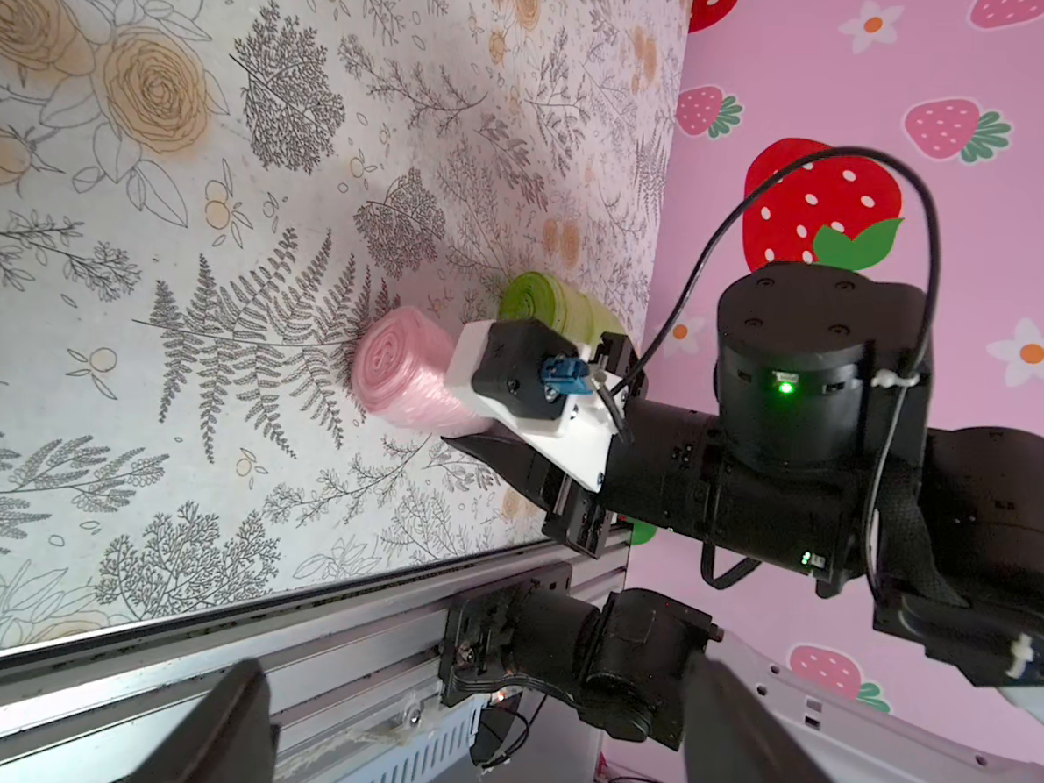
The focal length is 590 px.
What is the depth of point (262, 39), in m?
0.241
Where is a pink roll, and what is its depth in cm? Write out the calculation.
Position in the image: (400, 375)
Edge pixels: (383, 317), (433, 434)
Apparent size = √((433 − 383)² + (434 − 317)²) = 127 px
Physical size ≈ 6.2 cm
Depth = focal length × physical size / apparent size = 590 × 6.2 / 127 = 28.8 cm
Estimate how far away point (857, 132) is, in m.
0.657
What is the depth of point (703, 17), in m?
0.766
